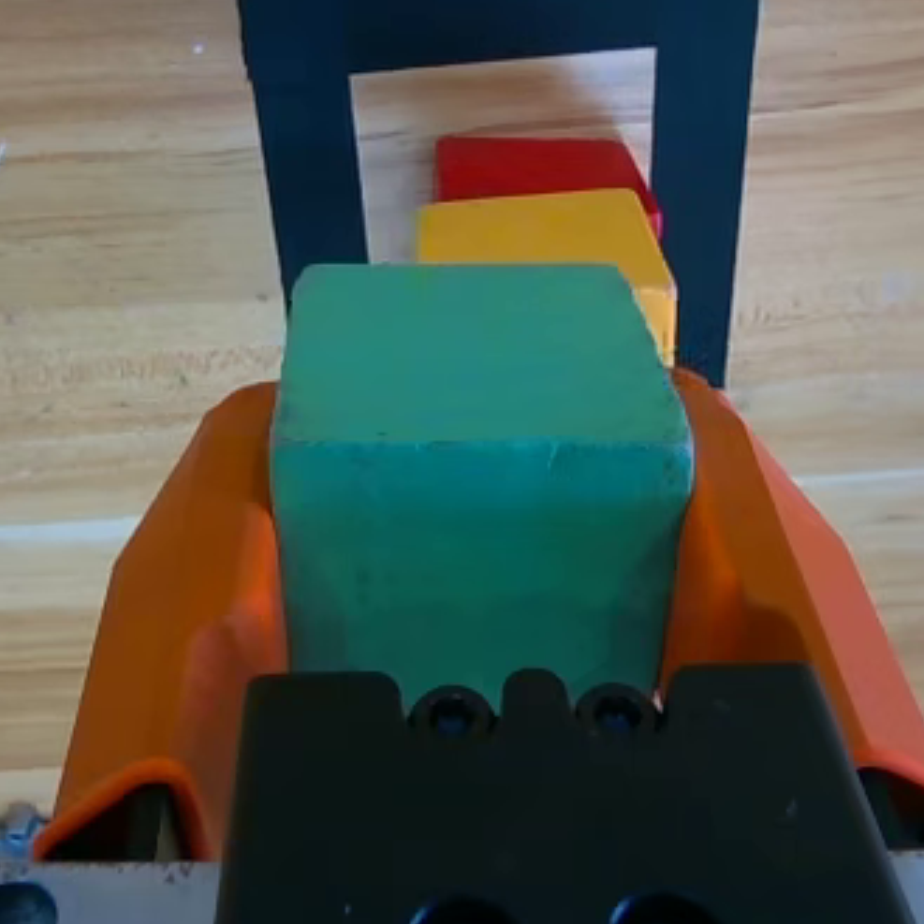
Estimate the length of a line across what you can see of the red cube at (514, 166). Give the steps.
Actual size ≈ 4.3 cm
Edge pixels: (437, 154), (648, 189)
Size in pixels = √((648 - 437)² + (189 - 154)²) = 214 px
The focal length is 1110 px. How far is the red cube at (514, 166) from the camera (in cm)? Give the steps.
Distance = focal length · actual size / size in pixels = 1110 · 4.3 / 214 = 22.3 cm
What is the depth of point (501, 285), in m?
0.131
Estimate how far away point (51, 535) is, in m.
0.285
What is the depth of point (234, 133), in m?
0.232
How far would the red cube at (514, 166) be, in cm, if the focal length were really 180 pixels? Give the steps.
Distance = focal length · actual size / size in pixels = 180 · 4.3 / 214 = 3.6 cm
